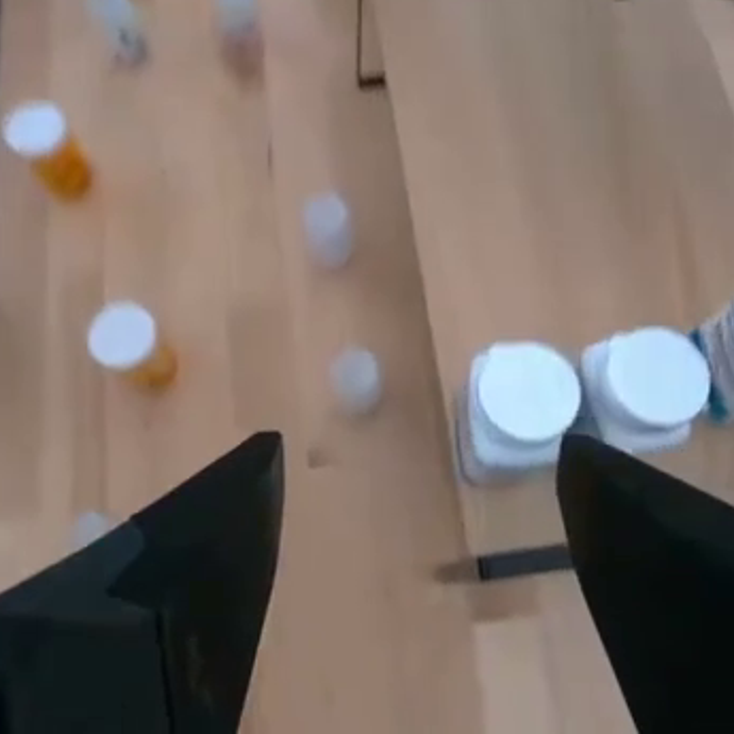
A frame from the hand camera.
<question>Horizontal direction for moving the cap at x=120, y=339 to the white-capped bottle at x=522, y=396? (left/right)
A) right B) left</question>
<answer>A) right</answer>
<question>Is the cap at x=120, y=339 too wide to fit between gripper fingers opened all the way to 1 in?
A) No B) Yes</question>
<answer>B) Yes</answer>
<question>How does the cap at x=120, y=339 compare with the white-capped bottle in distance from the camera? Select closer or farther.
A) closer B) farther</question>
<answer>B) farther</answer>
